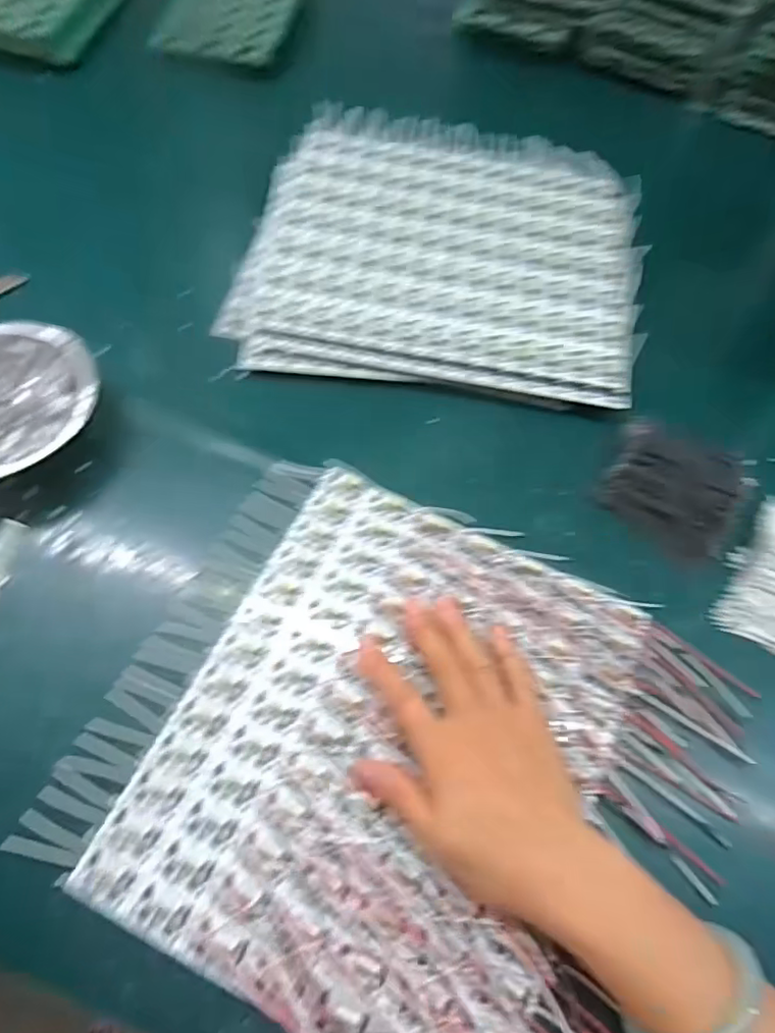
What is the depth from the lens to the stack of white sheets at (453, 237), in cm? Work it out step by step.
Edges: (226, 295), (643, 340)
True span parallel to the image plane ~ 35.7 cm
Span in the image = sqrt((643 - 226)**2 + (340 - 295)**2) = 419 px
Focal length ~ 600 px
Depth = focal length * true span / span in the image = 600 * 35.7 / 419 = 51.1 cm
